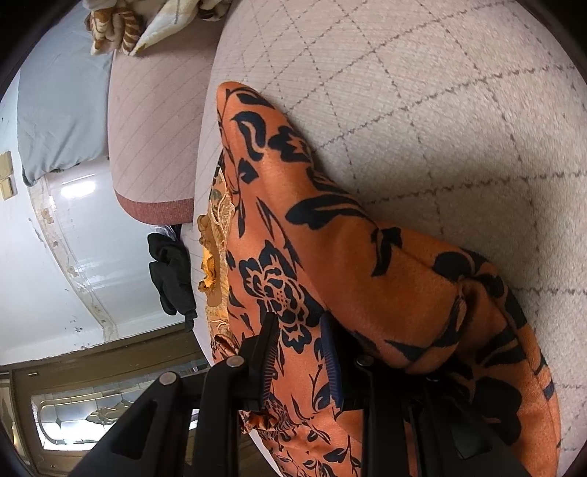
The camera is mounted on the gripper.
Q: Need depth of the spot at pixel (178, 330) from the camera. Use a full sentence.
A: The z-distance from the camera to the spot at pixel (178, 330) is 113.3 cm.
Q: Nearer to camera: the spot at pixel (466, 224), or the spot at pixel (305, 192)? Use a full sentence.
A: Out of the spot at pixel (466, 224) and the spot at pixel (305, 192), closest to the camera is the spot at pixel (466, 224).
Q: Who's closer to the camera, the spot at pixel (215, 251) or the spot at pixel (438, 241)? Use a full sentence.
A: Depth-wise, of the spot at pixel (215, 251) and the spot at pixel (438, 241), the nearer is the spot at pixel (438, 241).
